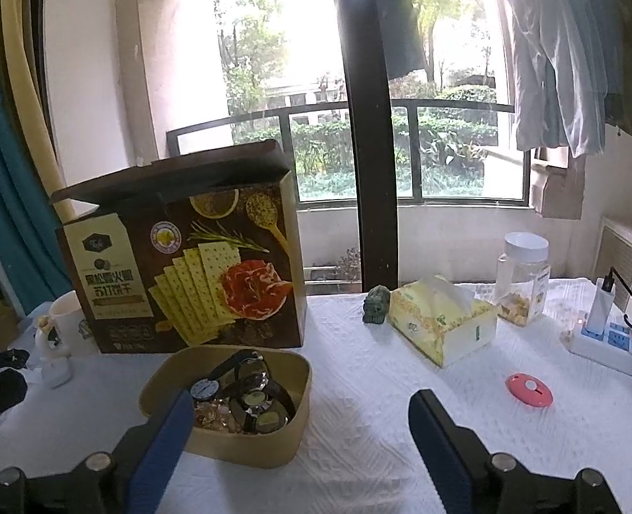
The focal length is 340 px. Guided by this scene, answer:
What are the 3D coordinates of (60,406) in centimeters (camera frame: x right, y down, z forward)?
(-34.6, 19.0, 33.2)

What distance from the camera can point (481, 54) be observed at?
1.74 m

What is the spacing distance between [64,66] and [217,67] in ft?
3.31

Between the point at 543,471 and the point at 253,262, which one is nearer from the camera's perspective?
the point at 543,471

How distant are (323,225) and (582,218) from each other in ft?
5.69

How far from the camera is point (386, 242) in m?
0.64

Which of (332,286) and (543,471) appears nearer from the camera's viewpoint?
(543,471)

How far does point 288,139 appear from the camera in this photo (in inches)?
81.83

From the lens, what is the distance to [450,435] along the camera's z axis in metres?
0.08

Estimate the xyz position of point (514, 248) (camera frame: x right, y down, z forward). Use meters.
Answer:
(0.258, -0.018, 0.390)

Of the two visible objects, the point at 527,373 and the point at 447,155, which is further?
the point at 447,155

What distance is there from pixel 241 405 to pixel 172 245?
20.4cm

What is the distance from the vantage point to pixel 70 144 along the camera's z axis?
132.9 cm

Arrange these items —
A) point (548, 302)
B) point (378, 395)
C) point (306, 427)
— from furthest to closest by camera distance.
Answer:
point (548, 302) > point (378, 395) > point (306, 427)

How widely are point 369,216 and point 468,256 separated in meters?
1.60

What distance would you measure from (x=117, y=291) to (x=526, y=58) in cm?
164.8

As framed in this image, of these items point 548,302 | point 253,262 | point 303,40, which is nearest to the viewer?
point 253,262

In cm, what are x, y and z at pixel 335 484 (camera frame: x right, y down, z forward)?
(1.9, 18.8, 24.0)

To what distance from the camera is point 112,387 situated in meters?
0.37

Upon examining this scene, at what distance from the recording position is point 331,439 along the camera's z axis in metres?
0.29

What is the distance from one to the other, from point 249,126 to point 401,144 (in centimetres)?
94.9

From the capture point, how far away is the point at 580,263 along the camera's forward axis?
184.7cm

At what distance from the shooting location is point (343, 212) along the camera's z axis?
2032 millimetres
